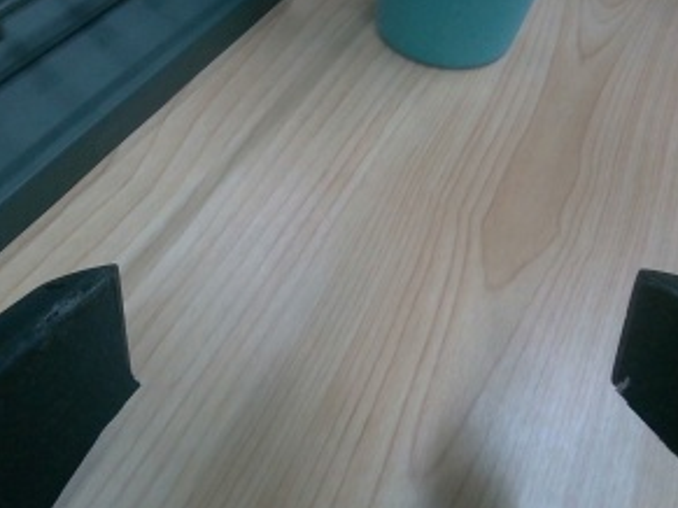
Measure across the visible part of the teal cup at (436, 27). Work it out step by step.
True span ≈ 5.4 cm
Edges: (378, 27), (518, 27)
Span in pixels = 518 - 378 = 140 px
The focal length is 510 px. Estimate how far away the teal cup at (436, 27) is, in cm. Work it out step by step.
Depth = focal length * true span / span in pixels = 510 * 5.4 / 140 = 19.7 cm
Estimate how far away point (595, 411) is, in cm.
12.9
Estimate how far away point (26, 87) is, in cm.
15.9
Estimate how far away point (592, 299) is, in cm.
14.8
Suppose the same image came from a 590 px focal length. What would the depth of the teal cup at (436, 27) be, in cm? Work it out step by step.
Depth = focal length * true span / span in pixels = 590 * 5.4 / 140 = 22.8 cm
